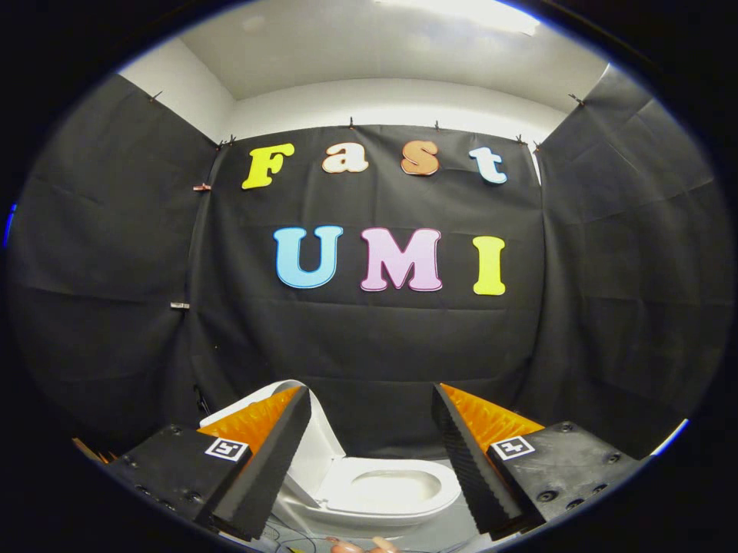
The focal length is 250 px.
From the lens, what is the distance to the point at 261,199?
3.580 ft

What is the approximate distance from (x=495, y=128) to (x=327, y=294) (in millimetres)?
1472

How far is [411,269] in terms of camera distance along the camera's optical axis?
38.98 inches

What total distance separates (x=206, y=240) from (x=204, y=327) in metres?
0.48

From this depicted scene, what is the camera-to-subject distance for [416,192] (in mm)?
1069

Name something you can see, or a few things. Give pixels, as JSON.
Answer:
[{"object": "bright light strip", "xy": [468, 11]}, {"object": "white seat ring", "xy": [433, 491]}, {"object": "lid", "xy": [315, 453]}, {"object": "white ceiling", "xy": [368, 54]}, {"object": "pale floor", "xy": [444, 534]}, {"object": "toilet", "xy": [384, 491]}]

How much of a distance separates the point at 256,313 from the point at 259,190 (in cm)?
69.1

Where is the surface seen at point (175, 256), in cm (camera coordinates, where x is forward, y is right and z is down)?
(92.6, -90.8, -11.8)

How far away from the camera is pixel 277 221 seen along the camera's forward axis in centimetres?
106.0

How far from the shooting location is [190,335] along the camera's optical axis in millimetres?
928

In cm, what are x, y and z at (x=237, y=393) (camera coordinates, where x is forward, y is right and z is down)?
(90.6, -59.7, 59.5)

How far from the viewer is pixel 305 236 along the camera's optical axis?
3.407 ft

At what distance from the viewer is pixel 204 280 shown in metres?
1.00

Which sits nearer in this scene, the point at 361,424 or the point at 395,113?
the point at 361,424

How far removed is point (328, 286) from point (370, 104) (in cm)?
134.2

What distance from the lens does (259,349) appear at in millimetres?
935

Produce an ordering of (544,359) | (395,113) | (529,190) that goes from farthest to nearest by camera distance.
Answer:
(395,113)
(529,190)
(544,359)

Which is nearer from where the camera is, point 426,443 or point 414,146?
point 426,443
